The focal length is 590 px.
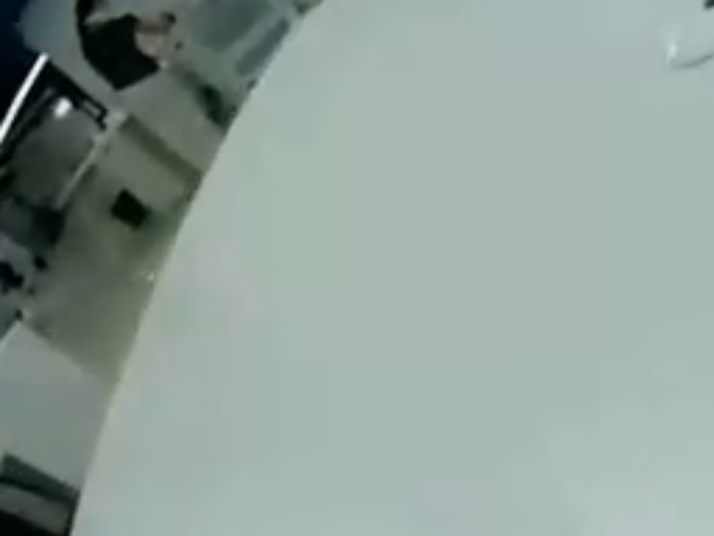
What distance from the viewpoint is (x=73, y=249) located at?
15.086 ft

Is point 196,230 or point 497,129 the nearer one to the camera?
point 497,129

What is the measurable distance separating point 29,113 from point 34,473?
3.710 meters

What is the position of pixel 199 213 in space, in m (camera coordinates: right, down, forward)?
(-0.154, -0.054, 0.561)

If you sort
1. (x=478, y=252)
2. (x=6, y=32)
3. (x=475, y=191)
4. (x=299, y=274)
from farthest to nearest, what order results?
1. (x=6, y=32)
2. (x=299, y=274)
3. (x=475, y=191)
4. (x=478, y=252)

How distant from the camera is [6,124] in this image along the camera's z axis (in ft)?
13.734

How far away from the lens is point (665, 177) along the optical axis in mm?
177

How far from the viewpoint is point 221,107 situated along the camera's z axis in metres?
3.351

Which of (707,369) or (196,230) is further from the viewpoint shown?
(196,230)

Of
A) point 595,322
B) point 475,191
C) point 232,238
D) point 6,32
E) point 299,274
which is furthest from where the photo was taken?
point 6,32

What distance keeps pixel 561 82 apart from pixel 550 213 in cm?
8.5

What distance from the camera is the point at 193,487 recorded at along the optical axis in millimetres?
279

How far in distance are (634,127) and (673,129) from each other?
0.061 feet

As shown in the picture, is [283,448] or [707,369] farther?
[283,448]

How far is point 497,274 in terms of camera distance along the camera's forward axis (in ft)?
0.686

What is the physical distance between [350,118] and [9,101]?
16.323 feet

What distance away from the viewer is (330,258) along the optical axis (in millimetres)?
308

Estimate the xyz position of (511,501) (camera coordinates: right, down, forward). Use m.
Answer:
(0.042, 0.065, 0.150)

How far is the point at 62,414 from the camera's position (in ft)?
5.174

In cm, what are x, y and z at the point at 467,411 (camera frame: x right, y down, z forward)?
(3.5, 4.6, 18.2)

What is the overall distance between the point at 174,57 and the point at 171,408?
10.590 ft

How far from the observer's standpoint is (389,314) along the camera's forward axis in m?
0.242

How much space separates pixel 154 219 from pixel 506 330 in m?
4.477
